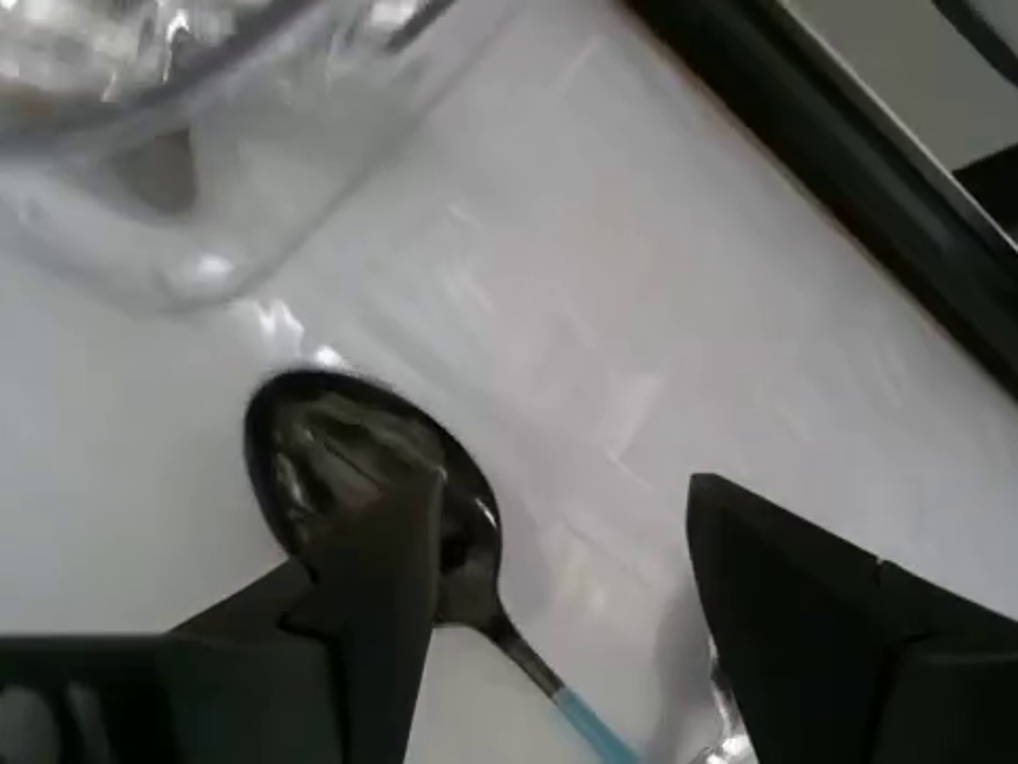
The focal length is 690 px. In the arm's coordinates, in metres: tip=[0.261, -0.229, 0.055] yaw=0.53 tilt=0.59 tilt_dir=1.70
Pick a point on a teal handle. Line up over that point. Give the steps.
Teal handle: at (590, 728)
Where the gripper would land: (488, 506)
Error right in the image: about 0.028 m
Error up in the image: about -0.053 m
Image right, in the arm's axes = (cos(yaw), sin(yaw)) = (cos(0.53), sin(0.53)) = (0.863, 0.506)
Image up, in the arm's axes = (-sin(yaw), cos(yaw)) = (-0.506, 0.863)
Move = error right * image right + error up * image up = 0.028 * (0.863, 0.506) + (-0.053) * (-0.506, 0.863) = (0.051, -0.032) m
Target = tip + move = (0.261, -0.229) + (0.051, -0.032) = (0.312, -0.261) m
Distance to move = sqrt(0.051^2 + (-0.032)^2) = 0.060 m
Lined up before the move (within 0.02 m)? 0.060 >= 0.02, so no
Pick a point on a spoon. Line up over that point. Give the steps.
Spoon: at (340, 436)
Where the gripper would land: (488, 506)
Error right in the image: about -0.034 m
Error up in the image: about 0.014 m
Image right, in the arm's axes = (cos(yaw), sin(yaw)) = (cos(0.53), sin(0.53)) = (0.863, 0.506)
Image up, in the arm's axes = (-sin(yaw), cos(yaw)) = (-0.506, 0.863)
Move = error right * image right + error up * image up = -0.034 * (0.863, 0.506) + 0.014 * (-0.506, 0.863) = (-0.036, -0.005) m
Target = tip + move = (0.261, -0.229) + (-0.036, -0.005) = (0.225, -0.234) m
Distance to move = sqrt((-0.036)^2 + (-0.005)^2) = 0.036 m
Lined up before the move (within 0.02 m)? 0.036 >= 0.02, so no
